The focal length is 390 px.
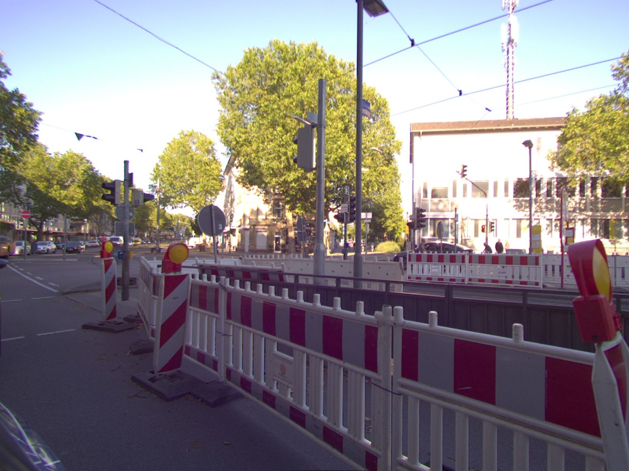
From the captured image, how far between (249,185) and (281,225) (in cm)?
1858

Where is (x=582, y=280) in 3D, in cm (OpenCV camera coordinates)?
(818, 134, 1163)

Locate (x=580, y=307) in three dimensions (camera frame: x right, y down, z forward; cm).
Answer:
(623, 163, 892)

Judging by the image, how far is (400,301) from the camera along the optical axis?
984 centimetres

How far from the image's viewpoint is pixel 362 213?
493 centimetres

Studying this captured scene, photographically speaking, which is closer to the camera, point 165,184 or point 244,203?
point 244,203

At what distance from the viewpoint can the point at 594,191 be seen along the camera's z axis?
113 ft

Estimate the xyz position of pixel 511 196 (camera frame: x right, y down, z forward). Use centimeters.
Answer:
(1851, -358, 3606)

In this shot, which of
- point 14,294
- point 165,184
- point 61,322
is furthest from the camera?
point 165,184

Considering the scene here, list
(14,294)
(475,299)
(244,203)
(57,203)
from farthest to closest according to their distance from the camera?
(57,203) → (244,203) → (14,294) → (475,299)

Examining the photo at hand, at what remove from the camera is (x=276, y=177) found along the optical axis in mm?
35760

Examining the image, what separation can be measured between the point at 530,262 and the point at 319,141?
849 cm

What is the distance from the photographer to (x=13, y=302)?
9.96 m

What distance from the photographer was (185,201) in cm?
6008

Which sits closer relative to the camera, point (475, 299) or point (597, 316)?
point (597, 316)

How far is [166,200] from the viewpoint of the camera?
62.7m

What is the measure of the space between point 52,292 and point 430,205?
32563 mm

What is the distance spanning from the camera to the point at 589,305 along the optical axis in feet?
30.4

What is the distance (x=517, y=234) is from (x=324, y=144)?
3654 cm

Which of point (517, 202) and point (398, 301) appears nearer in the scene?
point (398, 301)

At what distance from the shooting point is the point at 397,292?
241 inches

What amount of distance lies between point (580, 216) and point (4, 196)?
7950 cm

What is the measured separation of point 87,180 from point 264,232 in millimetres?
37951
